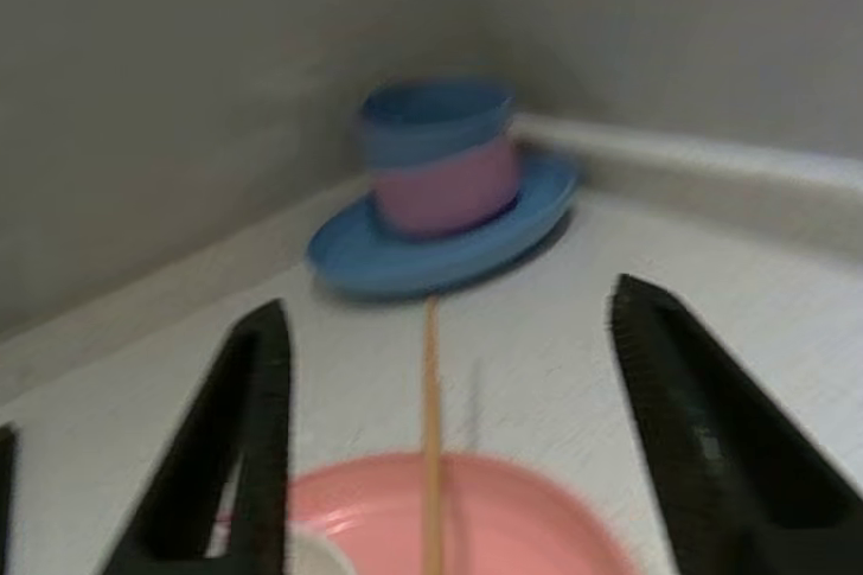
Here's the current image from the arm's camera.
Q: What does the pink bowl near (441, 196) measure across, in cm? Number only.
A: 4.5
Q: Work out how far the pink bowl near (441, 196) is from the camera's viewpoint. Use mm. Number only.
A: 485
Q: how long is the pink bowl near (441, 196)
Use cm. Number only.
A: 9.3
